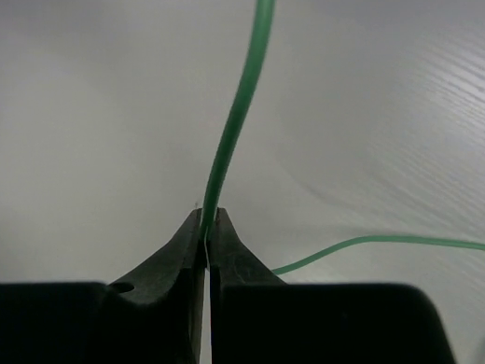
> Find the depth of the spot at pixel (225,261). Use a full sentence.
The camera sees the spot at pixel (225,261) at a depth of 9.0 cm.
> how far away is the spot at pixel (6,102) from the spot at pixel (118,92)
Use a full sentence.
The 3D distance between the spot at pixel (118,92) and the spot at pixel (6,102) comes to 12.7 cm.
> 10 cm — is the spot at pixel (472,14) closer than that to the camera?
no
